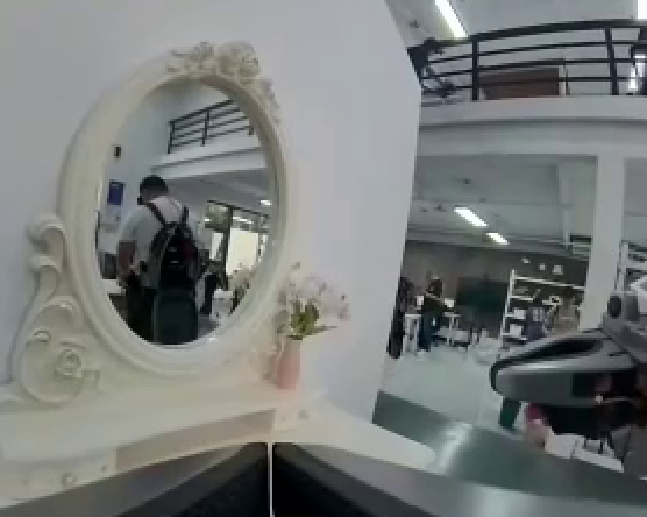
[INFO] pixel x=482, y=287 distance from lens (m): 5.762
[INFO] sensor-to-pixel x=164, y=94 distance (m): 0.591
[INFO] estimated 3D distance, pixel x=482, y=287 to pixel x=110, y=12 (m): 6.162
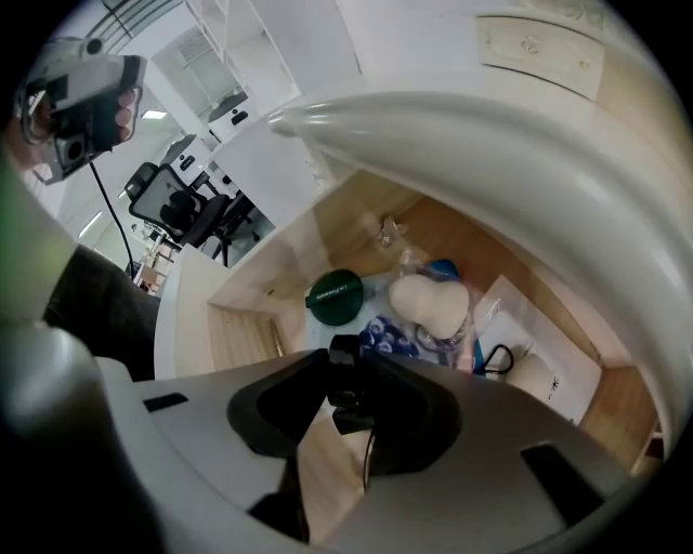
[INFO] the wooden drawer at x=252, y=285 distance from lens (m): 0.135
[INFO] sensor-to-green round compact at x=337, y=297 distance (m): 0.140
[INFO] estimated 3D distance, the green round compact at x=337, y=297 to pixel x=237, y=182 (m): 0.591
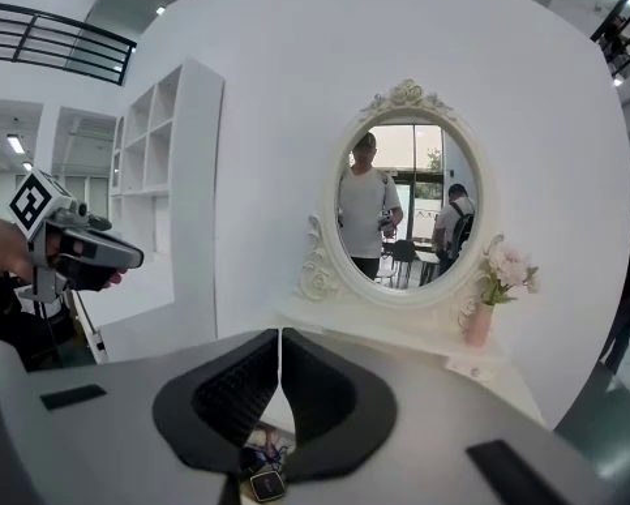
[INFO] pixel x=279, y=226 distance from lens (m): 0.777
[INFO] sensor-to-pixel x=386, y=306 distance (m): 0.633
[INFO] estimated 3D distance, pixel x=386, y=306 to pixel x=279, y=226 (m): 0.487
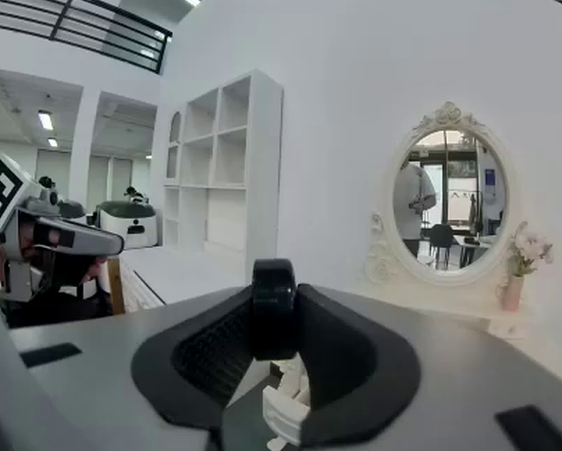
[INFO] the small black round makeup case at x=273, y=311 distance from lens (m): 0.101
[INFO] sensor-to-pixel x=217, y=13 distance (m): 1.503
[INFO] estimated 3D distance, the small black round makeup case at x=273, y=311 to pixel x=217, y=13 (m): 2.735
